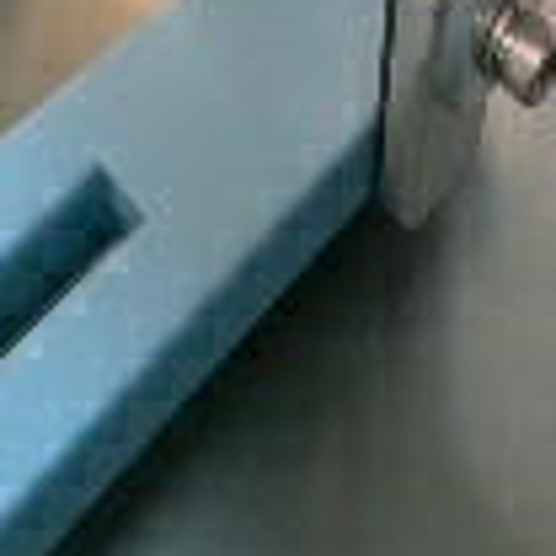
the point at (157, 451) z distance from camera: 13.6 centimetres
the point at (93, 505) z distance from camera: 13.3 centimetres
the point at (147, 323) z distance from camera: 12.2 centimetres
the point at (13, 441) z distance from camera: 11.4 centimetres
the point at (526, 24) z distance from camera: 12.0 centimetres
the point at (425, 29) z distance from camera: 11.6 centimetres
